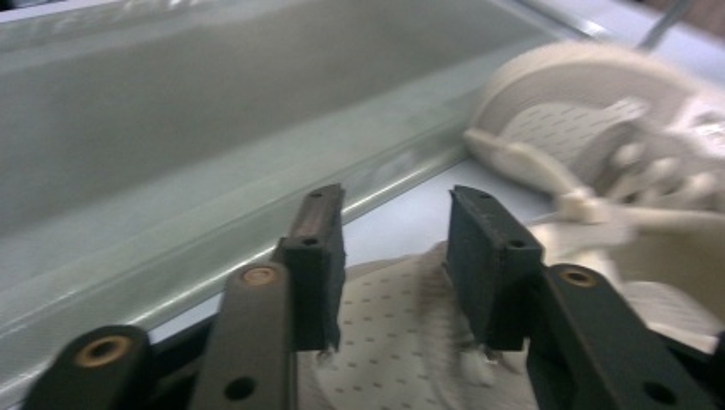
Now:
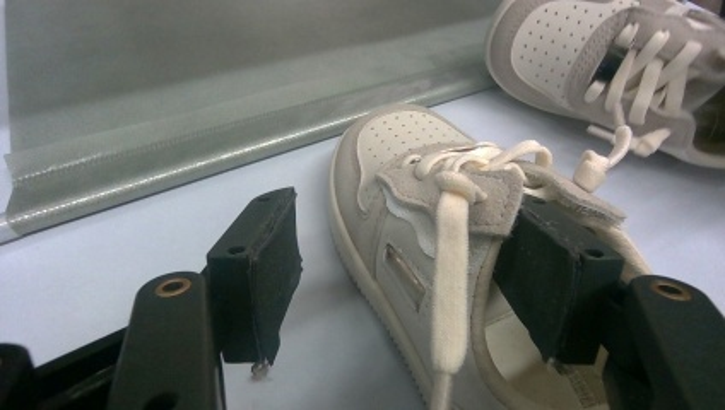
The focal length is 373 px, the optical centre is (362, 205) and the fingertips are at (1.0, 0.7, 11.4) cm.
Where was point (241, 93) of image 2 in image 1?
[199, 197]
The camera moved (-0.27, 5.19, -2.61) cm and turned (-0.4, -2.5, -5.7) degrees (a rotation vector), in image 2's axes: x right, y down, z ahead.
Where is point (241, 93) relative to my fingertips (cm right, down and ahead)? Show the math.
Match in image 1: (199, 197)
Lens distortion: small
Corrected for the turn = (199, 197) rotated by (0.4, 2.5, 5.7) degrees = (220, 179)
Parallax in y = 179 - 93 = 86 px
Pixels from centre = 179 - 205 = -26 px
Depth = (focal length * move down - pixels from centre * move ahead) / parallax = (373 * 5.19 - (-26) * (-2.61)) / 86 = (1935.87 - 67.86) / 86 = 1868.01 / 86 = 21.7 cm
Right of the camera = (x - centre x) * depth / focal length = (241 - 362) * 21.7 / 373 = -7.0 cm
Down from the camera = (y - centre y) * depth / focal length = (93 - 205) * 21.7 / 373 = -6.5 cm
Offset = (right, down, depth) - fingertips = (-7.0, -6.5, 21.7) - (1.0, 0.7, 11.4) = (-8.0, -7.2, 10.3) cm
Is that point where the fingertips would close? no
